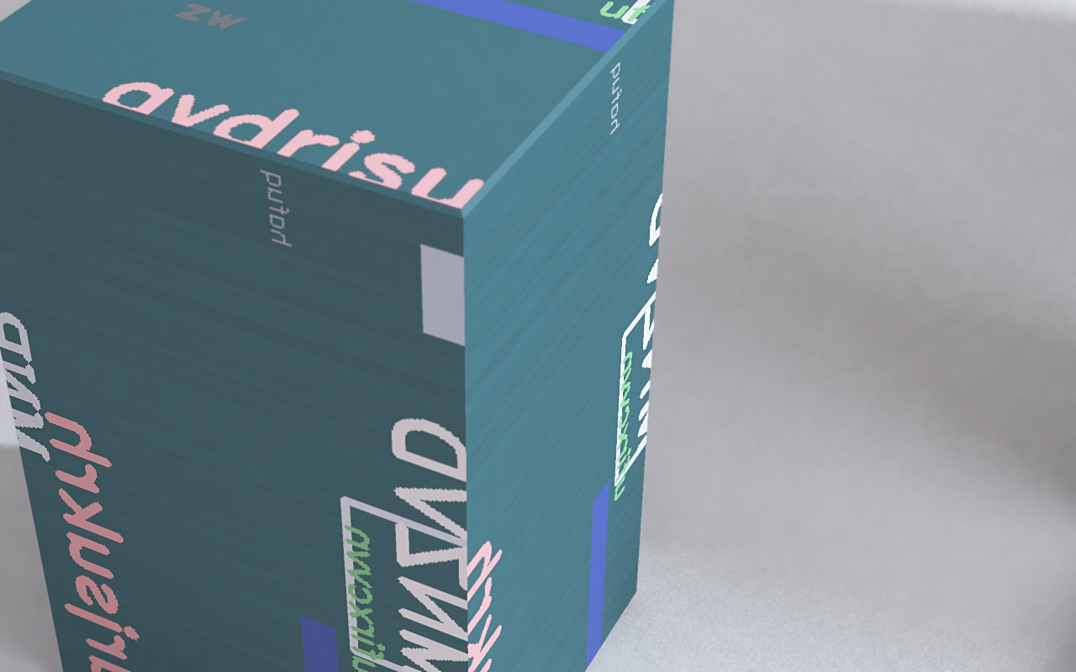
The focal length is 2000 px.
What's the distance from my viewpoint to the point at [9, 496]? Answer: Roughly 384 mm from the viewpoint.
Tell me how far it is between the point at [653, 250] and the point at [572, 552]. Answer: I get 51 mm.
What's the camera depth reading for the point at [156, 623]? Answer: It's 324 mm away.
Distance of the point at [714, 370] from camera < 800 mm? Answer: yes
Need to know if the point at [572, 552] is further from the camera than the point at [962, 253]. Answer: no
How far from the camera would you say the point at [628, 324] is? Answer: Around 315 mm.
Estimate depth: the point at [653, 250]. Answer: That's 315 mm.
